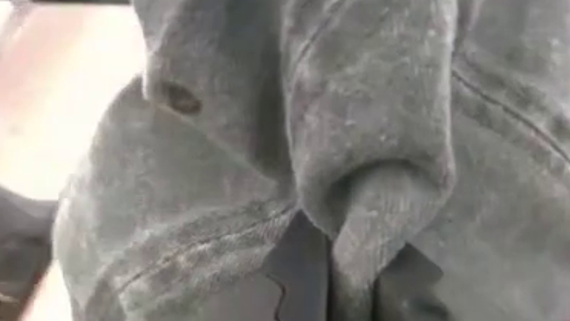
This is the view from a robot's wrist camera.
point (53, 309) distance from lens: 42.9 cm
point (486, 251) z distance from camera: 10.2 cm
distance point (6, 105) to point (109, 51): 48.6 cm
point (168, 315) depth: 10.6 cm
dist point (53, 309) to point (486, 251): 42.2 cm
